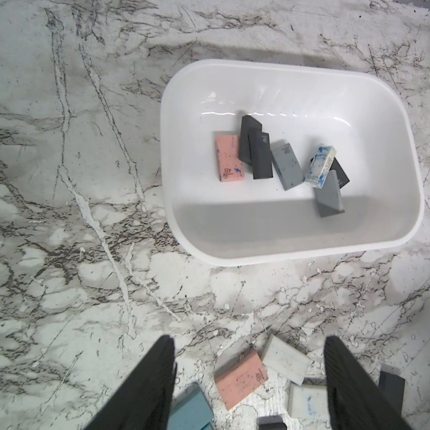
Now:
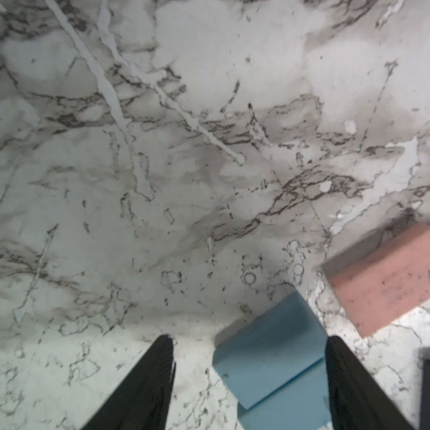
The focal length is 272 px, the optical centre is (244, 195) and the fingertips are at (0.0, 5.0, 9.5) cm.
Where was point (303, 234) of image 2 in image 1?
[204, 356]
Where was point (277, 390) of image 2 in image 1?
out of view
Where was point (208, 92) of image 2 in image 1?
[168, 289]
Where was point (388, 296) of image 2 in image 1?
[239, 386]
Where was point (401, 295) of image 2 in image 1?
[245, 386]
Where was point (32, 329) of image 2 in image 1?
[49, 416]
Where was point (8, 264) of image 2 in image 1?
[47, 375]
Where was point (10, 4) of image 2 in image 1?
[88, 248]
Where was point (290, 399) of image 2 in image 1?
out of view
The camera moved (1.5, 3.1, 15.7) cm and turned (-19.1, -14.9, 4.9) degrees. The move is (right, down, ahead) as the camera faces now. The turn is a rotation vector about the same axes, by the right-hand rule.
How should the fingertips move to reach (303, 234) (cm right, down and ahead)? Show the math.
Match in image 1: (204, 356)
Lens distortion: small, but non-square pixels can throw off triangulation
Depth ≈ 10.8 cm
Right of the camera = (x - centre x) * depth / focal length = (303 - 244) * 10.8 / 272 = 2.3 cm
Down from the camera = (y - centre y) * depth / focal length = (234 - 195) * 10.8 / 272 = 1.5 cm
From the fingertips = (right, down, depth) - fingertips = (2.3, 1.5, 10.8) - (0.0, 5.0, 9.5) = (2.3, -3.5, 1.3) cm
If I closed now, would that point be between the fingertips? no
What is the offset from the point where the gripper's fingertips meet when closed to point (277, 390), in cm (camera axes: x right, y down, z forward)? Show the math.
Match in image 1: out of view, so can't triangulate
Depth ≈ 11.0 cm
Right of the camera ≈ 1.4 cm
Down from the camera ≈ 7.4 cm
From the fingertips = (right, down, depth) - fingertips = (1.4, 7.4, 11.0) - (0.0, 5.0, 9.5) = (1.4, 2.4, 1.5) cm
If I closed now, would that point be between the fingertips? no
